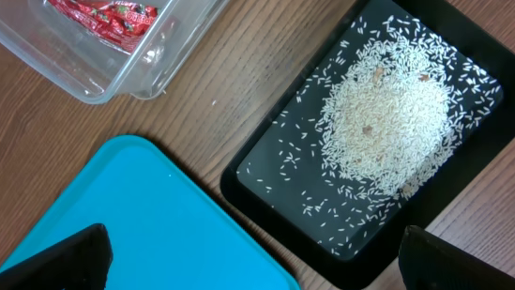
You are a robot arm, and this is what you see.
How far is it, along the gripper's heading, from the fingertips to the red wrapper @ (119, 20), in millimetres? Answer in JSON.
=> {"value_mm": 267}
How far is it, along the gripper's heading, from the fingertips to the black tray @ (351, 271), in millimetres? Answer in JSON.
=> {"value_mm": 169}
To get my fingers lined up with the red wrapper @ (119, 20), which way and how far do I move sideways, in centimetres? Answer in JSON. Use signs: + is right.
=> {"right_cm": -14.4}
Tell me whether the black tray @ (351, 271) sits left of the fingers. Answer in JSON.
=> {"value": false}
